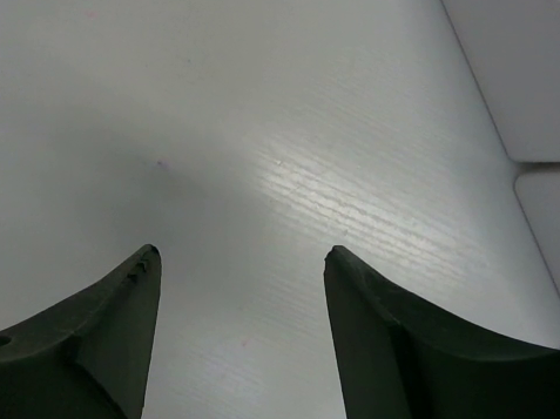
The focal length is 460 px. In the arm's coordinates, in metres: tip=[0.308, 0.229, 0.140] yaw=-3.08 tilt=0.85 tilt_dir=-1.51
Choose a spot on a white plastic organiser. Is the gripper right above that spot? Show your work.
White plastic organiser: at (501, 39)
Where the gripper would land: (242, 221)
Offset right in the image ≈ 0.148 m
Offset up in the image ≈ 0.106 m
Image right, in the arm's axes = (cos(yaw), sin(yaw)) = (cos(-3.08), sin(-3.08)) = (-0.998, -0.062)
Image up, in the arm's axes = (-sin(yaw), cos(yaw)) = (0.062, -0.998)
Move = offset right × image right + offset up × image up = 0.148 × (-0.998, -0.062) + 0.106 × (0.062, -0.998) = (-0.141, -0.115) m
Target = tip + move = (0.308, 0.229) + (-0.141, -0.115) = (0.167, 0.114) m
Length of the move = √((-0.141)² + (-0.115)²) = 0.182 m
Lined up (within 0.02 m)? 0.182 ≥ 0.02, so no
